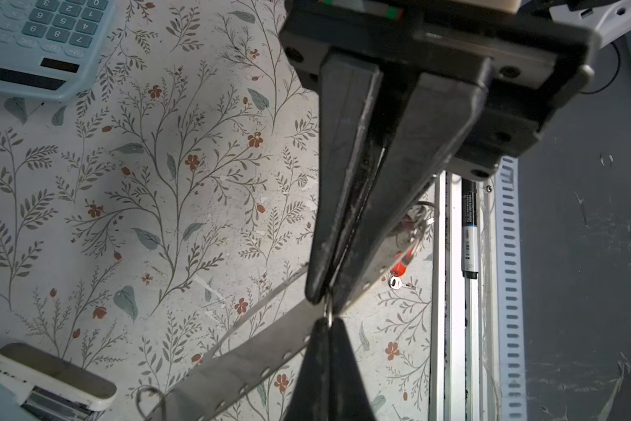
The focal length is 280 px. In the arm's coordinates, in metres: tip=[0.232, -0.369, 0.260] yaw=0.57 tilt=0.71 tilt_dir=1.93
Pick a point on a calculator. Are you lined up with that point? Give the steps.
Calculator: at (26, 45)
Spot straight below the gripper: (287, 272)
Gap right in the picture ≈ -0.276 m
Gap up in the picture ≈ 0.218 m
Picture right, in the arm's axes = (cos(yaw), sin(yaw)) = (cos(0.57), sin(0.57)) = (0.842, 0.540)
Picture up, in the arm's axes = (-sin(yaw), cos(yaw)) = (-0.540, 0.842)
Move = gap right × picture right + gap up × picture up = -0.276 × (0.842, 0.540) + 0.218 × (-0.540, 0.842) = (-0.350, 0.035) m
Target = tip + move = (0.232, -0.369) + (-0.350, 0.035) = (-0.118, -0.334) m
Distance to move = √((-0.350)² + 0.035²) = 0.352 m
Lined up (within 0.02 m)? 0.352 ≥ 0.02, so no
